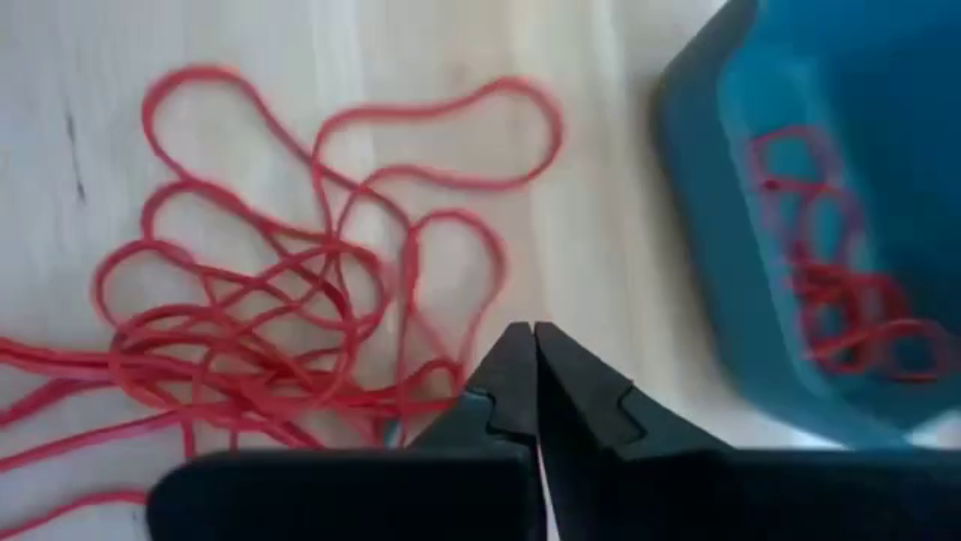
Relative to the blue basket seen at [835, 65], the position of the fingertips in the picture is lower.
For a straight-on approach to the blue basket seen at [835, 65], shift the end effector 132 mm right and 64 mm up.
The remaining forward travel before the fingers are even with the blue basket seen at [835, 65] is 114 mm.
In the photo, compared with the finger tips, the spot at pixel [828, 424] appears lower.
